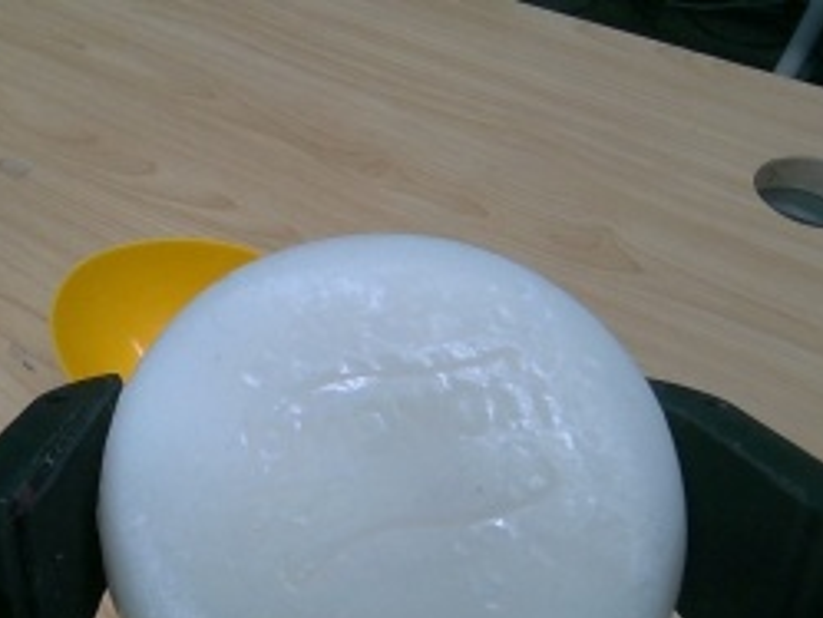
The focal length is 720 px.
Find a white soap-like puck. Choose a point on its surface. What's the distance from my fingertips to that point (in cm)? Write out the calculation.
Where the fingertips would meet: at (369, 438), depth ~ 11.2 cm
White soap-like puck: at (394, 490), depth ~ 7.3 cm
Forward = object depth - fingertip depth = 7.3 - 11.2 = -3.9 cm
Right of the fingertips ~ -0.1 cm
Down from the fingertips ~ 0.3 cm
Straight-line distance = sqrt(forward**2 + right**2 + down**2) = sqrt((-3.9)**2 + (-0.1)**2 + 0.3**2) = 3.9 cm
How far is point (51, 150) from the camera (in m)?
0.354
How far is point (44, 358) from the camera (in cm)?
27.5
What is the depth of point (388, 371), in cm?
7.7
